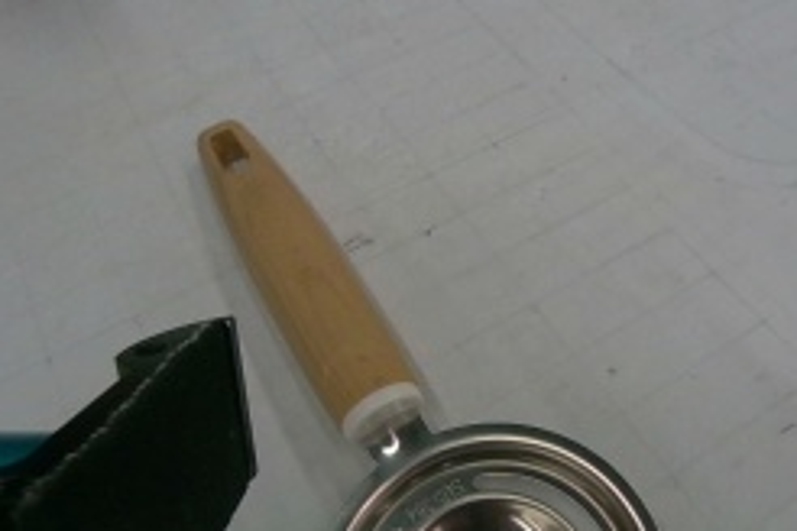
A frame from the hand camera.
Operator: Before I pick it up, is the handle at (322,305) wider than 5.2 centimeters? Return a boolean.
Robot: false
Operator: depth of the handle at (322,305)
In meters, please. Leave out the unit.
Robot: 0.171
